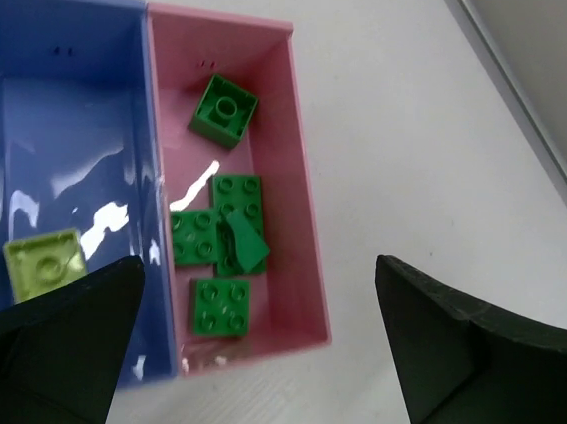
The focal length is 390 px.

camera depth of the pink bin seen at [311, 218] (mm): 197
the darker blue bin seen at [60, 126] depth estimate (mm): 217
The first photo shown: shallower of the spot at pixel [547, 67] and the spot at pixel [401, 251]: spot at pixel [401, 251]
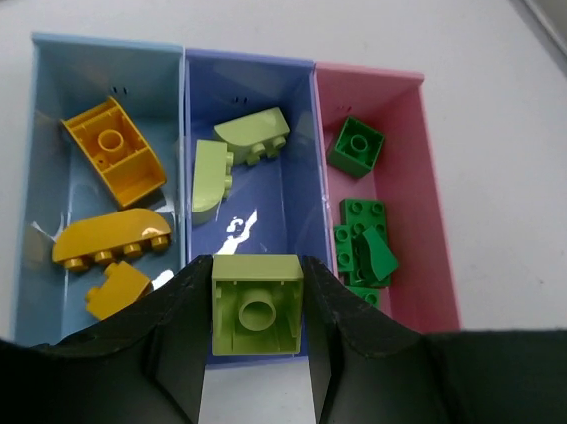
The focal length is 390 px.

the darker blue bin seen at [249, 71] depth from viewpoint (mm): 229
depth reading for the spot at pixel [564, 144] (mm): 376
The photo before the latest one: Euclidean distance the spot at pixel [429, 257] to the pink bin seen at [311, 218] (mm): 161
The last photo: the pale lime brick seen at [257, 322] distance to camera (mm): 135
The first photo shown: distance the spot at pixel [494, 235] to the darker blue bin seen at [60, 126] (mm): 348
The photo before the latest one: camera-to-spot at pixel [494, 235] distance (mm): 351
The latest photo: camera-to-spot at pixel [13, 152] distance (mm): 244
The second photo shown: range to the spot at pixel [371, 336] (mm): 75
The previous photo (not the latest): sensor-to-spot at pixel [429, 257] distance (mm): 316
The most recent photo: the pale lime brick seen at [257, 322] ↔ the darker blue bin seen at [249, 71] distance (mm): 153
